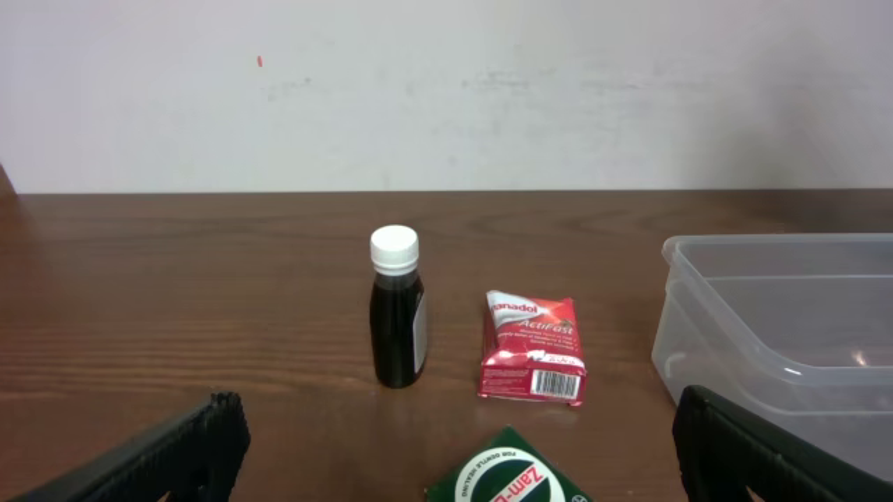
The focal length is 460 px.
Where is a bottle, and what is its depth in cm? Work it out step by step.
Position in the image: (398, 325)
Edge pixels: (370, 306), (424, 306)
Size in the image = 424 − 370 = 54 px
Real size ≈ 3.6 cm
Distance from the camera = focal length × real size ÷ size in the image = 460 × 3.6 ÷ 54 = 30.7 cm
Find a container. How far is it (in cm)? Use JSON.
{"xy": [776, 328], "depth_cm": 33.1}
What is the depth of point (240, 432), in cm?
9.5
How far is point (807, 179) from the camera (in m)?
0.622
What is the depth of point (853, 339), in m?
0.342
